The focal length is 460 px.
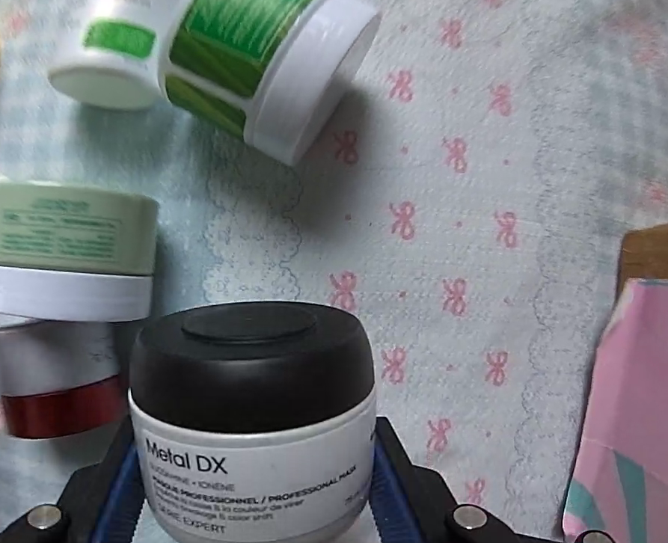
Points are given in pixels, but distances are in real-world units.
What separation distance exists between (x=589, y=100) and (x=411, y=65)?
0.11 metres

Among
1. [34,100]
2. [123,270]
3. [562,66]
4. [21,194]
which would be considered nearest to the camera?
[21,194]

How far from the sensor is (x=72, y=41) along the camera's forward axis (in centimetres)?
15.6

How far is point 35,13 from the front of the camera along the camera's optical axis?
18.9cm

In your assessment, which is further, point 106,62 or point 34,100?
point 34,100

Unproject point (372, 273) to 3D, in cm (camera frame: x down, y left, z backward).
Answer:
(0.1, -1.7, -20.2)

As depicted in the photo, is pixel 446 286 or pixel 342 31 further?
pixel 446 286

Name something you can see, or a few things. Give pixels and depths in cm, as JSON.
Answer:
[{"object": "black lid", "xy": [253, 422], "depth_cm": 8.0}]

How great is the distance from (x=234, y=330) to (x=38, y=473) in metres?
0.17

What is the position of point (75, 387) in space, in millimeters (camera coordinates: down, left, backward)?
(44, 99, -154)

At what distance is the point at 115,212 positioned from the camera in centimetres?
15.0

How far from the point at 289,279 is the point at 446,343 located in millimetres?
77

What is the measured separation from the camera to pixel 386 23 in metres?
0.21

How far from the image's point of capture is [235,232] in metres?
0.20

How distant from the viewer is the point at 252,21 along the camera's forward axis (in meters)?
0.14

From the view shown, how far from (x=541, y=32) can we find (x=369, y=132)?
0.418ft

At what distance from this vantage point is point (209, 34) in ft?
0.44

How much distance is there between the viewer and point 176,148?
19.5cm
